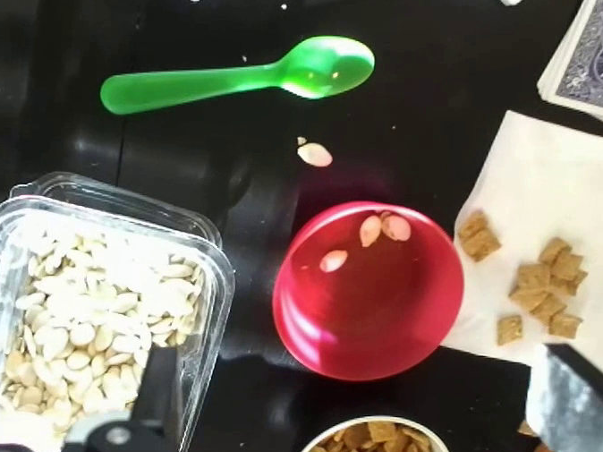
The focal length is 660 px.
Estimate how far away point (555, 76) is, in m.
0.40
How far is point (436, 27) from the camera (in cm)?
38.2
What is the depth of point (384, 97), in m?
0.40
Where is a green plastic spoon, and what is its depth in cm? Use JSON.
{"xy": [326, 67], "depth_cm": 39.0}
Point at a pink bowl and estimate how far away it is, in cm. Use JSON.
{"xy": [361, 315], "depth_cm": 46.3}
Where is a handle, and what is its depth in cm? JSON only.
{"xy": [139, 91], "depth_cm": 39.1}
